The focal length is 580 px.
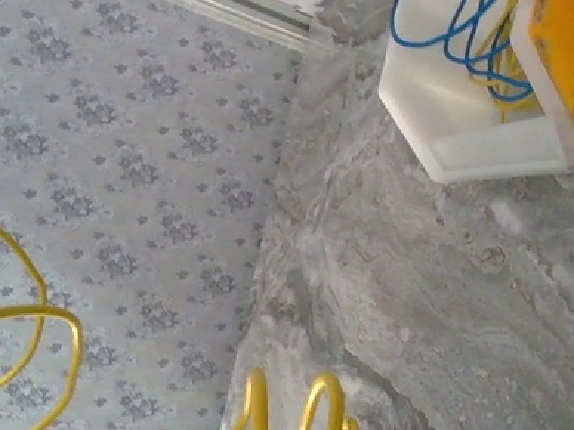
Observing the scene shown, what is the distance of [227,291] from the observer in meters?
0.78

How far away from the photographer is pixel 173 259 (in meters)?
0.76

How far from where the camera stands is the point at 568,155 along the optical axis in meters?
0.24

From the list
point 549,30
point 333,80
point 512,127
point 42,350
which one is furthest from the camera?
point 42,350

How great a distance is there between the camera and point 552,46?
0.719 feet

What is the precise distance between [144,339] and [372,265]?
396 mm

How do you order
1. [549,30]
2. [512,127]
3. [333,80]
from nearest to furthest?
1. [549,30]
2. [512,127]
3. [333,80]

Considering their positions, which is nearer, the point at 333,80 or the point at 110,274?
the point at 333,80

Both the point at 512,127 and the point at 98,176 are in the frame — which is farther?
the point at 98,176

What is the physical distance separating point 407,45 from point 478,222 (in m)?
0.12

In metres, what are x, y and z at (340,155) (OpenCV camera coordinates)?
(0.053, -0.057, 0.564)

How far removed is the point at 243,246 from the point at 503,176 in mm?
525

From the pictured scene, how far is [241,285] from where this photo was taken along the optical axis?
786 mm

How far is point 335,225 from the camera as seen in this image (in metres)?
0.54

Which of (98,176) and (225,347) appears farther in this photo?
(225,347)

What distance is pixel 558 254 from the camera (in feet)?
0.93

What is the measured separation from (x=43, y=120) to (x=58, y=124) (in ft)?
0.05

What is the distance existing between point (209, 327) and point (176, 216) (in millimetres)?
153

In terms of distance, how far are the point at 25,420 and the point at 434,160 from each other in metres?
0.60

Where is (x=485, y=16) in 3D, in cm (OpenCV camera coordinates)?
(12.0, -11.9, 34.6)

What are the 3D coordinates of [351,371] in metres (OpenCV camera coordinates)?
(0.051, 0.124, 0.447)

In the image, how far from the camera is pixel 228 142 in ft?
2.56

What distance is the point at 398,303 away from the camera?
1.343ft
